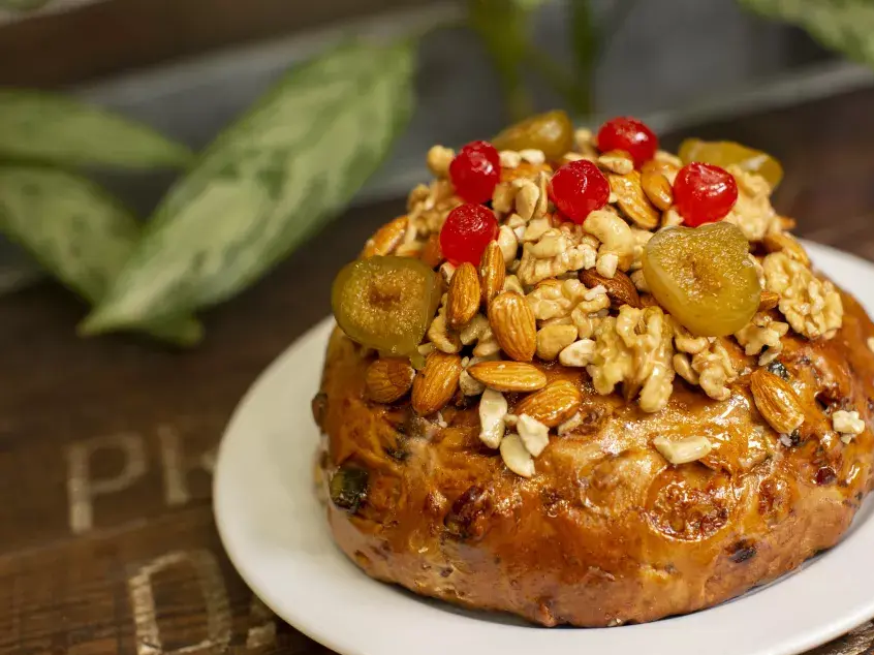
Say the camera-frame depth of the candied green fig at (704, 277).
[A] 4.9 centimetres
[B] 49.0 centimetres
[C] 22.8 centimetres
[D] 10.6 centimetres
B

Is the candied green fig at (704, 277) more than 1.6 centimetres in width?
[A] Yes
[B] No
A

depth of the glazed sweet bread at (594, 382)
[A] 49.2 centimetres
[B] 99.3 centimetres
A

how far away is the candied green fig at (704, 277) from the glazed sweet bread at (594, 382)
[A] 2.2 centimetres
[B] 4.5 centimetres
B

